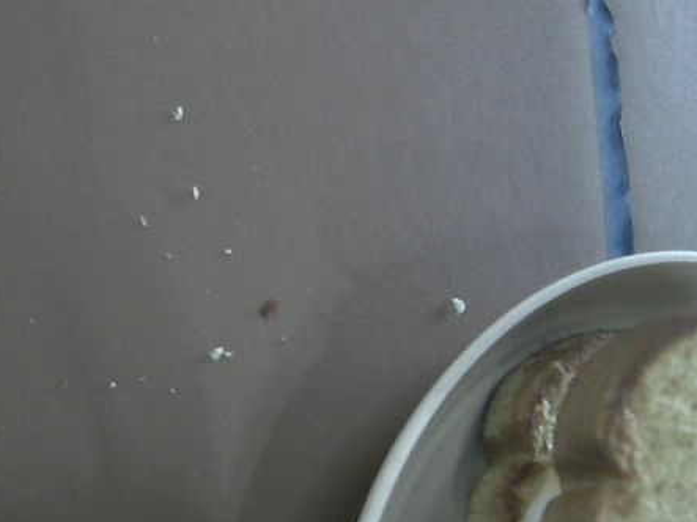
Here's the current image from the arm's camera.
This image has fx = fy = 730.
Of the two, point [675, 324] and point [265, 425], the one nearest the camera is point [675, 324].
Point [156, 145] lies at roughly 6.8in from the camera.
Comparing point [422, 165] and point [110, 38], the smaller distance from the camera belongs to point [110, 38].
